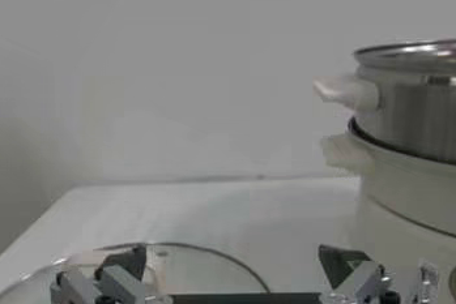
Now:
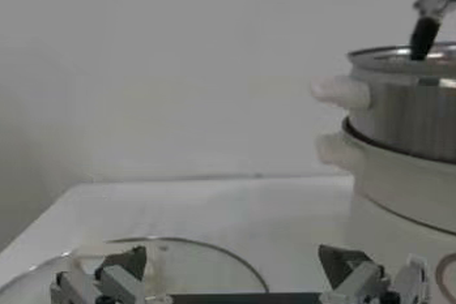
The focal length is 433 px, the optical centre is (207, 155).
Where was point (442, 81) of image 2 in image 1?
[453, 80]
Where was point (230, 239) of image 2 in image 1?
[232, 243]
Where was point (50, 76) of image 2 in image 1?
[46, 77]
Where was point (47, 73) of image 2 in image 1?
[43, 74]
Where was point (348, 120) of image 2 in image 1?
[354, 121]
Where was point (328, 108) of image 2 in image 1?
[334, 109]
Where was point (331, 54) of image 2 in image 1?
[333, 52]
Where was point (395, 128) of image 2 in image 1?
[404, 129]
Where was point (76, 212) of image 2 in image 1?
[74, 215]
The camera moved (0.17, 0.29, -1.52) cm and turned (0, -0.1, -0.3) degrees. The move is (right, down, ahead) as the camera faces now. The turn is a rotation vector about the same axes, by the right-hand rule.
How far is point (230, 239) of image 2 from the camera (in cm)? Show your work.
Match in image 1: (232, 243)
Lens distortion: small
Corrected for the turn = (232, 243) rotated by (0, 0.1, 0.3) degrees = (232, 243)
Shift in y = 243 − 239 = 4 px, too small to triangulate
Depth by eye ≈ 54.2 cm
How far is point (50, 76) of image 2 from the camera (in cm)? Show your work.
Match in image 1: (46, 77)
Lens distortion: small
Corrected for the turn = (46, 77) rotated by (0, 0.1, 0.3) degrees = (47, 76)
Shift in x = 47 − 50 = -3 px, too small to triangulate
Depth by eye ≈ 73.2 cm
